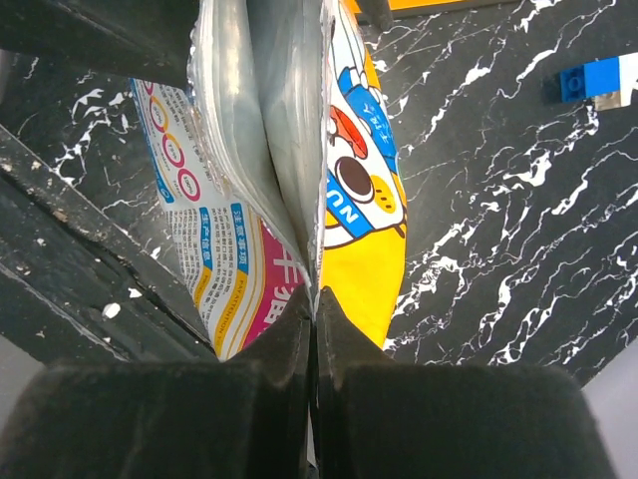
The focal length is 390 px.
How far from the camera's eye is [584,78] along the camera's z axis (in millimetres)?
379

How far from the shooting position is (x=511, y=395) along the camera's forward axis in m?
0.03

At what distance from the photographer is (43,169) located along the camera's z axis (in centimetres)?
35.6

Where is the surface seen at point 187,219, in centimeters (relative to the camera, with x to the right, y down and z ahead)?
(-7.1, -1.3, 21.0)

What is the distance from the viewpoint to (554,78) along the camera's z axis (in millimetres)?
405

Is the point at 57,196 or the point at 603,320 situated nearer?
the point at 57,196

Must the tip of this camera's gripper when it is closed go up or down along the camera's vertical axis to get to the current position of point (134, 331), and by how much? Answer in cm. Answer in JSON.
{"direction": "down", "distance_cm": 7.0}

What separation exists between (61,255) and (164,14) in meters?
0.34

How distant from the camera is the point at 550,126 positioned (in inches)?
16.31

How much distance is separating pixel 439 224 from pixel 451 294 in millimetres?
82

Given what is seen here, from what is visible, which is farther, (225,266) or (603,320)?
(603,320)

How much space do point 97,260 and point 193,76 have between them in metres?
0.33

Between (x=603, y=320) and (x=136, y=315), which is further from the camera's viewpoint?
(x=603, y=320)

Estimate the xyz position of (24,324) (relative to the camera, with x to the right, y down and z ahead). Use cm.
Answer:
(-28.7, 7.9, 37.5)

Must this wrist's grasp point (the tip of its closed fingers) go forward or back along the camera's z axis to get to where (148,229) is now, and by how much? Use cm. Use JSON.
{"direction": "forward", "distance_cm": 22.6}

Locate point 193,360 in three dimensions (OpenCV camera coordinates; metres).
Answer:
(-0.132, 0.123, 0.410)

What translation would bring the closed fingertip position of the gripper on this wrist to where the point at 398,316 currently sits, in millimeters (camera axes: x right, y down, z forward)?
(88, 61, 283)

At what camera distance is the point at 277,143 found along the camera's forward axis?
0.12 metres

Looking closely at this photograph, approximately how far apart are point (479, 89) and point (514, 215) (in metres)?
0.14

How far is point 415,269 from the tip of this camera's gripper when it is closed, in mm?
294

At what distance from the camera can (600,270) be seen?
0.46m

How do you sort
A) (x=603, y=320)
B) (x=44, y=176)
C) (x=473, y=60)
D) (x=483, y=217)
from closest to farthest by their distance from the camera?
(x=44, y=176) < (x=473, y=60) < (x=483, y=217) < (x=603, y=320)

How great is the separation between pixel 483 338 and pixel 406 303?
0.356 ft

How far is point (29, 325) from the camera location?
376mm

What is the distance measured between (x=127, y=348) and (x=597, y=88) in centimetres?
53.7

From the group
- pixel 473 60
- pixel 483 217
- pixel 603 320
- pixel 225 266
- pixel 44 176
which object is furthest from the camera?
pixel 603 320

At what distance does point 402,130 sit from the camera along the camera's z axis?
392 millimetres
